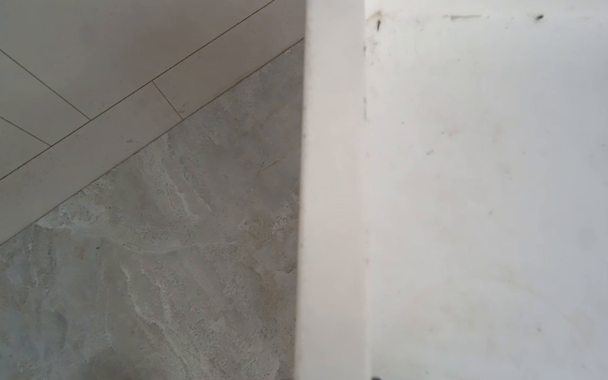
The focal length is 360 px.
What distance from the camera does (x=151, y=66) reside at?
31.2 cm

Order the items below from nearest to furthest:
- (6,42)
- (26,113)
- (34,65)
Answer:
(6,42) → (34,65) → (26,113)

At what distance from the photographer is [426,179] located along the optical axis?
107 millimetres

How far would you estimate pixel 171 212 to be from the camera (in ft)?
1.187

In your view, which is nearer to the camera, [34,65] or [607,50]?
[607,50]

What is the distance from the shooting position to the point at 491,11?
11.6cm

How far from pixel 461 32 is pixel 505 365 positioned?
0.099 metres

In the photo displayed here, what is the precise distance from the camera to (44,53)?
10.03 inches

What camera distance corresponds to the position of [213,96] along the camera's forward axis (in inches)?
15.13

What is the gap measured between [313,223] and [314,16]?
0.050m

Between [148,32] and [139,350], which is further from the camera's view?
[139,350]

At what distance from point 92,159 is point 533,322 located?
0.368m

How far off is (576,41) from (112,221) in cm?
38.0

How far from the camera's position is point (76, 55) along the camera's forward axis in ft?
0.880

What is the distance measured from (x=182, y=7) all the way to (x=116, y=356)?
286 mm

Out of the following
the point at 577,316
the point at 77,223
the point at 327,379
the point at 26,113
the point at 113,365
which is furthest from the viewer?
the point at 77,223

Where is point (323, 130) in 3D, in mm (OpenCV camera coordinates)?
(5, -13, 82)

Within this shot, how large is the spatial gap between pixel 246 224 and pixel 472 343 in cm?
27.7

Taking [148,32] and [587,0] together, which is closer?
[587,0]

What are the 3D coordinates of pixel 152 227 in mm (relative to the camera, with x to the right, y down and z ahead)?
(-145, 34, 359)

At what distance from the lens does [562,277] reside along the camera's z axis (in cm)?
9.8

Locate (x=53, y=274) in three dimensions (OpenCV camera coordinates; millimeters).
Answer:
(-231, 74, 354)

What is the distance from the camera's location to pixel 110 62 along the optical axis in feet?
0.943
